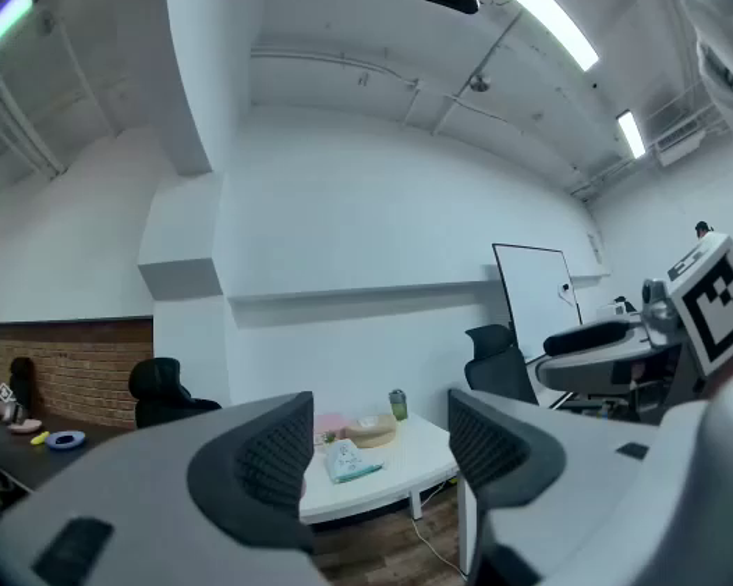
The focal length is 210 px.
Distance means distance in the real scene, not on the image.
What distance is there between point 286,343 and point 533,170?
3807mm

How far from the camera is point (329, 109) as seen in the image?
60.49 inches

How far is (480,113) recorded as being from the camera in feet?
5.166

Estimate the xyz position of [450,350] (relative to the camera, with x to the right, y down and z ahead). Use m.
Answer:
(0.604, 0.417, 1.419)

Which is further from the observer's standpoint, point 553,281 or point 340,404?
point 553,281

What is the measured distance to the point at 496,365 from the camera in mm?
1002

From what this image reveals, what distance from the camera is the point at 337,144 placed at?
144.1cm

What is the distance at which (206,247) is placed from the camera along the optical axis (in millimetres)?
845

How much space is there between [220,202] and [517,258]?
2033 millimetres

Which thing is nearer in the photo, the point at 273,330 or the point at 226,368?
the point at 226,368

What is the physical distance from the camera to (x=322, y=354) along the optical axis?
1198 millimetres

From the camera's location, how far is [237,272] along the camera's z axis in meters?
1.026

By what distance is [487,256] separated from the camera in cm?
153.4

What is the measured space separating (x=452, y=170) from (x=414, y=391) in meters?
1.945

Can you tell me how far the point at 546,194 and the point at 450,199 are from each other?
2.225m

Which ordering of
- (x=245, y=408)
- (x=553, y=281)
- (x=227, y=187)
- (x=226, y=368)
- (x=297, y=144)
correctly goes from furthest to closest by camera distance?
(x=553, y=281) > (x=297, y=144) > (x=227, y=187) > (x=226, y=368) > (x=245, y=408)

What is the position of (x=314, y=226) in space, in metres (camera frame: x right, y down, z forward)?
(-0.314, -0.397, 1.209)

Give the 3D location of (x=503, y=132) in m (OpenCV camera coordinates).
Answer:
(1.564, -1.878, 1.782)

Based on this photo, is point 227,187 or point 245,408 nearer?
point 245,408

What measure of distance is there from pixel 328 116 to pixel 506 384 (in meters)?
2.415

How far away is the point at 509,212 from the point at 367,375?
209.4 cm

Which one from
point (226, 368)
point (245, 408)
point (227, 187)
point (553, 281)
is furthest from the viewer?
point (553, 281)

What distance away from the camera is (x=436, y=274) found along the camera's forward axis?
1.346 meters
